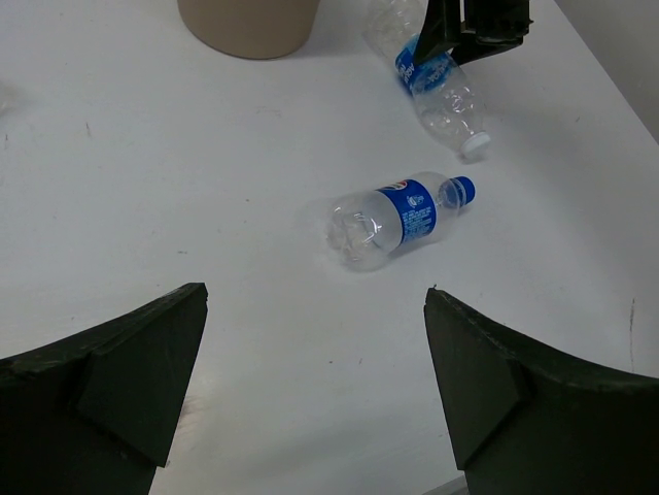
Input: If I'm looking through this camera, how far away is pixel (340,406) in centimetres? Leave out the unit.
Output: 32.3
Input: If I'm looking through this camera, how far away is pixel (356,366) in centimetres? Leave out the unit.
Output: 33.9
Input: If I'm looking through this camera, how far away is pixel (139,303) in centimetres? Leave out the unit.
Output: 31.8
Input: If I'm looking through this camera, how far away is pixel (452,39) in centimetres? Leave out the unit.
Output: 40.1
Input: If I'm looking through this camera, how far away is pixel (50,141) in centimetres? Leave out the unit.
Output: 35.6
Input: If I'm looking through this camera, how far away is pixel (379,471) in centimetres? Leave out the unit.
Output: 31.0
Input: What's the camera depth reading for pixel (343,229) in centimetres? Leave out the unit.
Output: 34.8
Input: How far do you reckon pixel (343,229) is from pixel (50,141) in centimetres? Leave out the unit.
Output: 27.1
